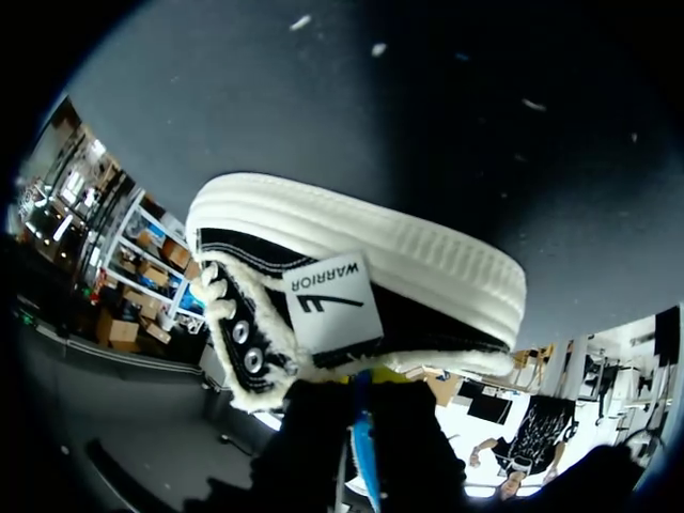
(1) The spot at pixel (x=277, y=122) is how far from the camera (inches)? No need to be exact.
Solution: About 3 inches from the camera.
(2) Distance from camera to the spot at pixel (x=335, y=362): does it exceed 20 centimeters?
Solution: No
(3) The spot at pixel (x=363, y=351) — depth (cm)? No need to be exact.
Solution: The depth is 8 centimeters.
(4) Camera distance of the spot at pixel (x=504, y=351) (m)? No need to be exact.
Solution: Roughly 0.08 meters.
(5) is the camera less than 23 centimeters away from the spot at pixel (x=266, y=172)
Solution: Yes
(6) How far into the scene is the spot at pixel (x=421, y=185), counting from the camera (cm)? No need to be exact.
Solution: It's 8 centimeters away.
